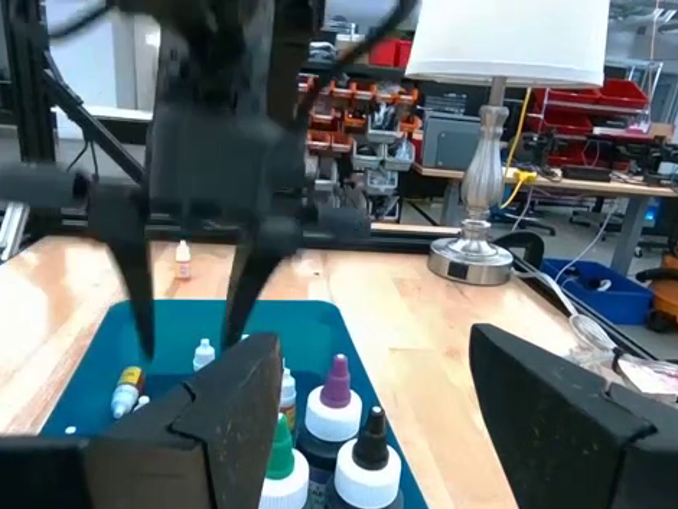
fingertips to the small bottle located at 130,384, full move in tool frame pls
I need it in mm. left by 165 millimetres, down by 159 millimetres and forward by 205 millimetres
What is the forward (approach-axis) distance from the jaw tips to the white cap located at 367,488, in mm? 48 millimetres
